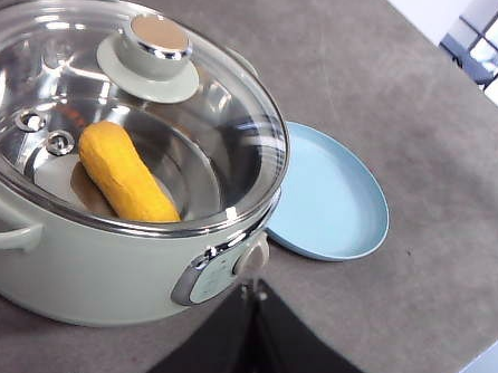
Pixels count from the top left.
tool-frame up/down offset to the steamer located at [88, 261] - 3in down
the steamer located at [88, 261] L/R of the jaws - left
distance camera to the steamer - 12in
